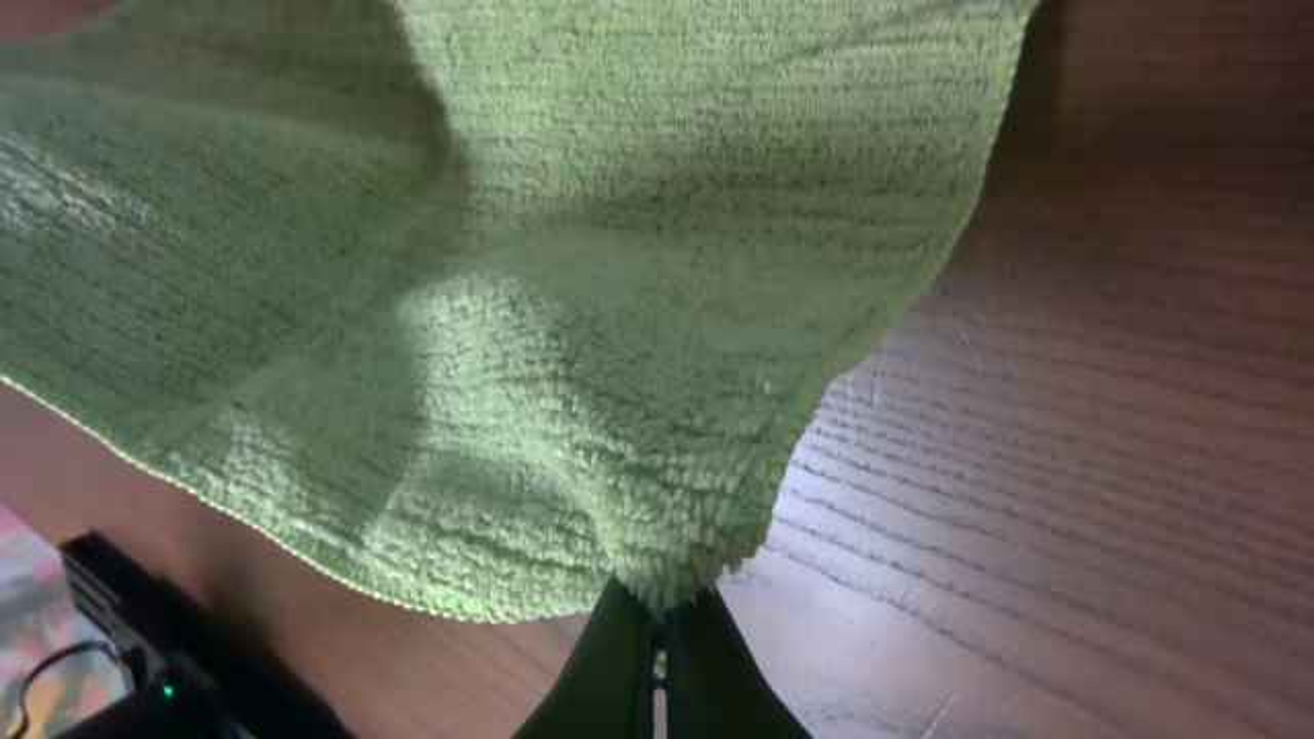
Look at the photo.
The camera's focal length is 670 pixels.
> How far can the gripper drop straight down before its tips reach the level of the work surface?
The tips are 8.3 cm up.
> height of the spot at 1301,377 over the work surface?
Its height is 0.0 cm.
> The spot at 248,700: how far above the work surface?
Its height is 1.6 cm.
